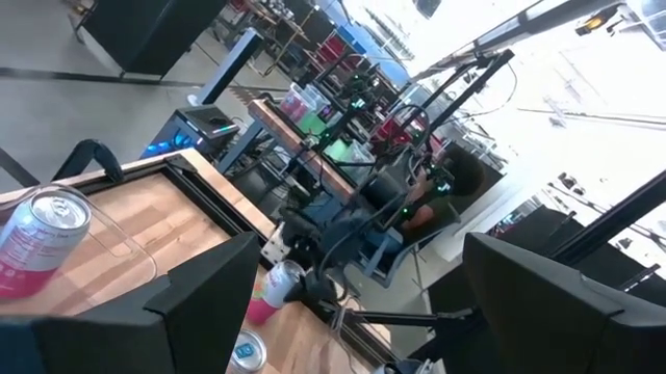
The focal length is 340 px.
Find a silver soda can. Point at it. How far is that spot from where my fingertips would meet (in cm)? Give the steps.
Where the fingertips would meet: pixel (366, 248), depth ≈ 11.0 cm
Silver soda can: pixel (278, 282), depth ≈ 59.0 cm
Forward = object depth - fingertip depth = 59.0 - 11.0 = 48.0 cm
Right of the fingertips ≈ -11.0 cm
Down from the fingertips ≈ 14.3 cm
Distance = √(forward² + right² + down²) = √(48.0² + (-11.0)² + 14.3²) = 51.3 cm
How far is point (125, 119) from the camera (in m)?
2.319
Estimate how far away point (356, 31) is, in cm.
477.0
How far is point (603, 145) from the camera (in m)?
3.955
